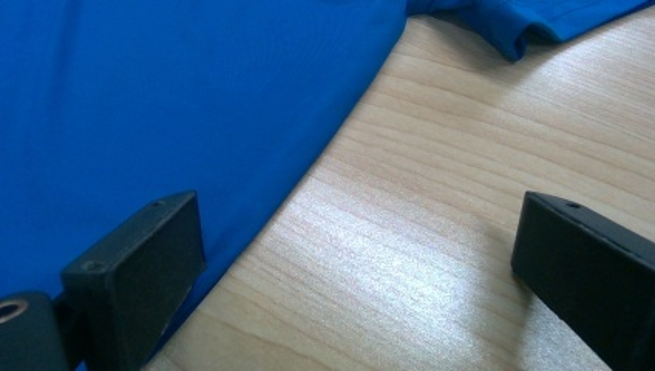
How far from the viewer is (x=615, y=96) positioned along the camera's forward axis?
0.127 metres

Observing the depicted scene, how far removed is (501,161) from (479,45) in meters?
0.057

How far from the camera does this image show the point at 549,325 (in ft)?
0.310

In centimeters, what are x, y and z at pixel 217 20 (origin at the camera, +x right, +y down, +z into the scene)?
(-4.9, -7.4, 15.0)

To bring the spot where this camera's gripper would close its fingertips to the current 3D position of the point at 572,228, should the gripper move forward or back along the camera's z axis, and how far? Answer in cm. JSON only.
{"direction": "back", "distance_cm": 4.2}

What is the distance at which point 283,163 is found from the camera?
0.118 meters

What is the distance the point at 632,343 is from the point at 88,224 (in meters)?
0.132

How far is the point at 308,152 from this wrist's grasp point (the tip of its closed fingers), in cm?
2.7

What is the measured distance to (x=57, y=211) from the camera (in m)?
0.107

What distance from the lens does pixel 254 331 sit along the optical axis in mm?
96

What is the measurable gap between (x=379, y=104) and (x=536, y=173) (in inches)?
2.37

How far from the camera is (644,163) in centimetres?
11.4

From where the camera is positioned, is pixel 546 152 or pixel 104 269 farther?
pixel 546 152

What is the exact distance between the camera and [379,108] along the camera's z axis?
0.128 metres

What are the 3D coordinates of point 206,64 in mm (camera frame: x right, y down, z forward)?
(-50, -51, 139)

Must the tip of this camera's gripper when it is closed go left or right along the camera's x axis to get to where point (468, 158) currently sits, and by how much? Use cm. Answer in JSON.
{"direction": "right", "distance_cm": 4.1}

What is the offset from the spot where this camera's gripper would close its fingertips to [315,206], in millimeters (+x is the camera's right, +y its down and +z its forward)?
(-12, -2, 0)

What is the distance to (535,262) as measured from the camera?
0.081m

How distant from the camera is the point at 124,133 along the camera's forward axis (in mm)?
126

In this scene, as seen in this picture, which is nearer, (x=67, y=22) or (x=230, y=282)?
(x=230, y=282)

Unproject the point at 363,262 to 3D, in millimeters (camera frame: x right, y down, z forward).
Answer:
(12, 23, 104)

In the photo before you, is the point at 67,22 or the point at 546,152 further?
the point at 67,22

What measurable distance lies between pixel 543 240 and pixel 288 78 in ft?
0.338

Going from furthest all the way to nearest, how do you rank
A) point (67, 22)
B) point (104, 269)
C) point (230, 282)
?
point (67, 22), point (230, 282), point (104, 269)

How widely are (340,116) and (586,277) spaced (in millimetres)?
88

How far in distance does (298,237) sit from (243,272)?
0.020 m

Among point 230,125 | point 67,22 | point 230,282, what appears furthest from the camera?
point 67,22
